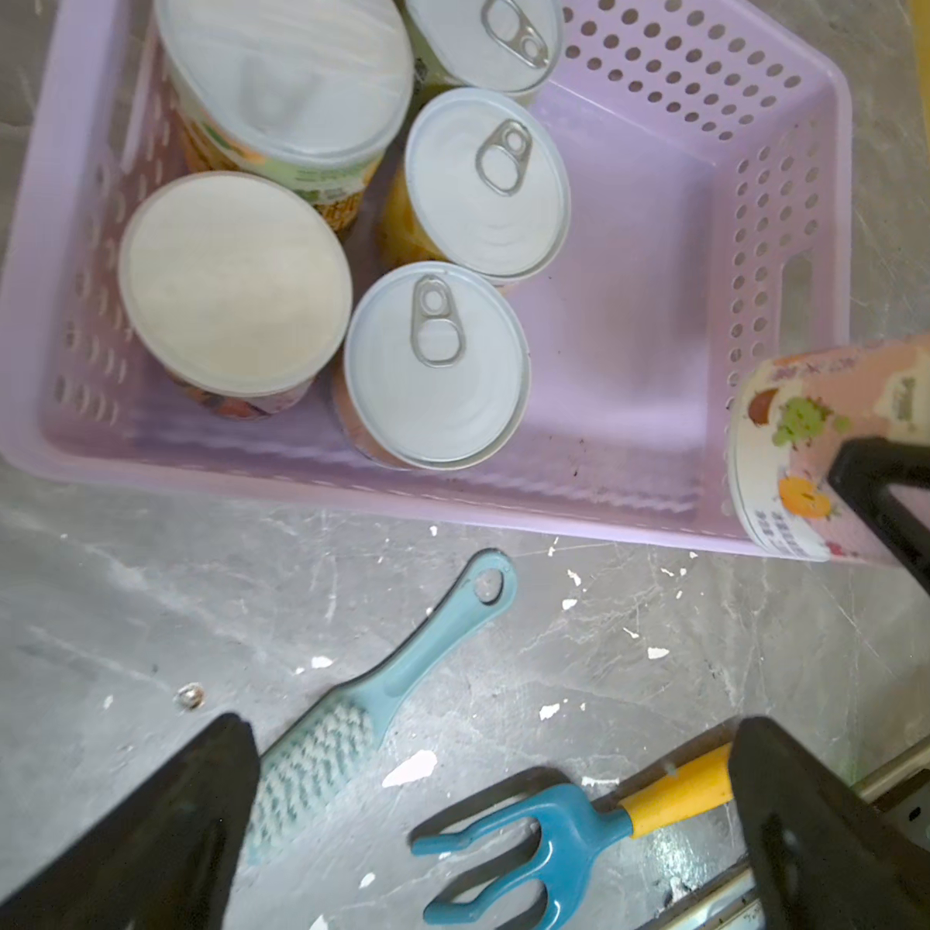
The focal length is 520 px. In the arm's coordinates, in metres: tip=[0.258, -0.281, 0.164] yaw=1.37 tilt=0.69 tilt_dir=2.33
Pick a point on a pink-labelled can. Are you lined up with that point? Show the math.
Pink-labelled can: pixel (924, 389)
Where the gripper would land, going straight down: (338, 597)
Offset right in the image ≈ 0.129 m
Offset up in the image ≈ 0.070 m
Image right, in the arm's axes = (cos(yaw), sin(yaw)) = (cos(1.37), sin(1.37)) = (0.199, 0.980)
Image up, in the arm's axes = (-sin(yaw), cos(yaw)) = (-0.980, 0.199)
Move = offset right * image right + offset up * image up = 0.129 * (0.199, 0.980) + 0.070 * (-0.980, 0.199) = (-0.043, 0.140) m
Target = tip + move = (0.258, -0.281) + (-0.043, 0.140) = (0.215, -0.141) m
Length of the move = sqrt((-0.043)^2 + 0.140^2) = 0.146 m
Lined up (within 0.02 m)? 0.146 >= 0.02, so no
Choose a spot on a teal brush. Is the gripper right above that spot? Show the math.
Teal brush: pixel (324, 750)
Where the gripper would land, going straight down: (338, 597)
Offset right in the image ≈ -0.008 m
Offset up in the image ≈ -0.058 m
Image right, in the arm's axes = (cos(yaw), sin(yaw)) = (cos(1.37), sin(1.37)) = (0.199, 0.980)
Image up, in the arm's axes = (-sin(yaw), cos(yaw)) = (-0.980, 0.199)
Move = offset right * image right + offset up * image up = -0.008 * (0.199, 0.980) + (-0.058) * (-0.980, 0.199) = (0.055, -0.019) m
Target = tip + move = (0.258, -0.281) + (0.055, -0.019) = (0.313, -0.300) m
Length of the move = sqrt(0.055^2 + (-0.019)^2) = 0.058 m
Lined up (within 0.02 m)? 0.058 >= 0.02, so no
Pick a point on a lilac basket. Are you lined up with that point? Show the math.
Lilac basket: pixel (691, 108)
Where the gripper would land, going straight down: (338, 597)
Offset right in the image ≈ 0.200 m
Offset up in the image ≈ 0.263 m
Image right, in the arm's axes = (cos(yaw), sin(yaw)) = (cos(1.37), sin(1.37)) = (0.199, 0.980)
Image up, in the arm's axes = (-sin(yaw), cos(yaw)) = (-0.980, 0.199)
Move = offset right * image right + offset up * image up = 0.200 * (0.199, 0.980) + 0.263 * (-0.980, 0.199) = (-0.218, 0.248) m
Target = tip + move = (0.258, -0.281) + (-0.218, 0.248) = (0.040, -0.033) m
Length of the move = sqrt((-0.218)^2 + 0.248^2) = 0.330 m
Lined up (within 0.02 m)? 0.330 >= 0.02, so no
